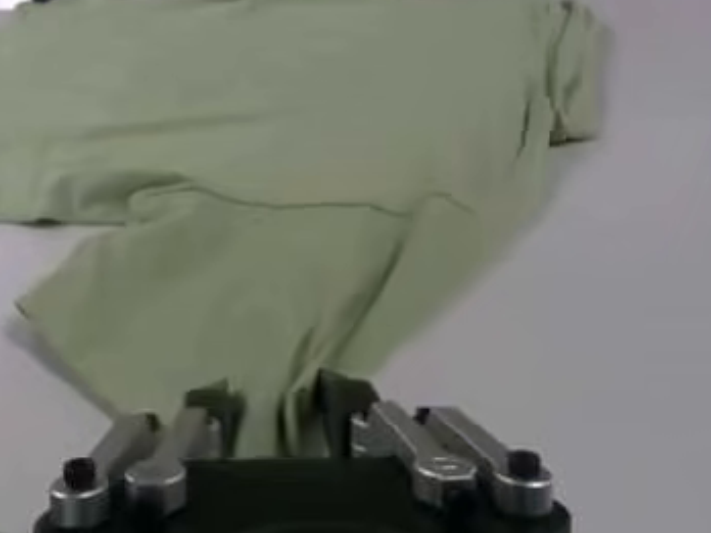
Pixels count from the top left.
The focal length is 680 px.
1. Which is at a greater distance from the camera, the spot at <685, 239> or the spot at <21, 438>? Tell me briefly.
The spot at <685, 239>, by depth.
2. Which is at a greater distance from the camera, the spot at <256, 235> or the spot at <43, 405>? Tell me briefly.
The spot at <256, 235>, by depth.
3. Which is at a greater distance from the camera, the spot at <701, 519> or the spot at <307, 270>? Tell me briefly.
The spot at <307, 270>, by depth.
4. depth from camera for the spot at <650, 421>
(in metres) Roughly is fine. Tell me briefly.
0.23 m, roughly.
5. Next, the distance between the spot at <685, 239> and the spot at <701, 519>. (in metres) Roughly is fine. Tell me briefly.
Just about 0.13 m.
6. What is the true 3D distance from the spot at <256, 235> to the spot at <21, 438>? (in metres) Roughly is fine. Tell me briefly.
I get 0.13 m.
